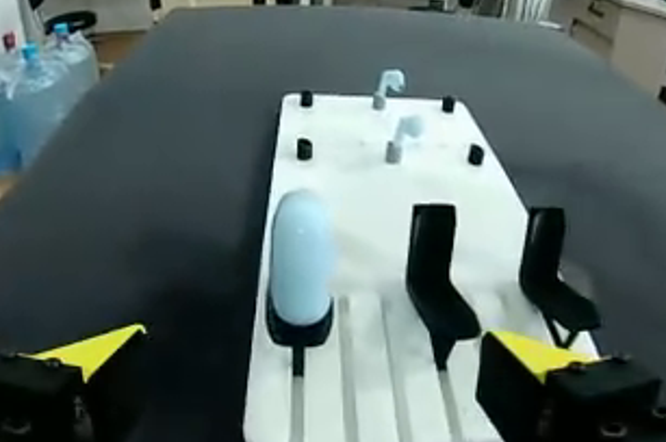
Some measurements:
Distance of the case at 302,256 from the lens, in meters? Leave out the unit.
0.163
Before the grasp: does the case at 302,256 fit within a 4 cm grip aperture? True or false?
True
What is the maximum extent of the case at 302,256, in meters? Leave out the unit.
0.051
